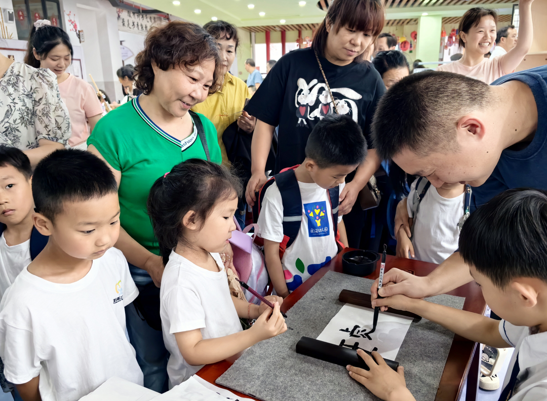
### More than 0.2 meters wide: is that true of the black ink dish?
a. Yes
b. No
b.

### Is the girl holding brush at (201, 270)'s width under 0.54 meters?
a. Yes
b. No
a.

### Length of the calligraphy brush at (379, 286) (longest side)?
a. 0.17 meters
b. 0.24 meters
b.

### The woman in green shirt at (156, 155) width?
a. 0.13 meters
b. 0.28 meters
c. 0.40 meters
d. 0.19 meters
c.

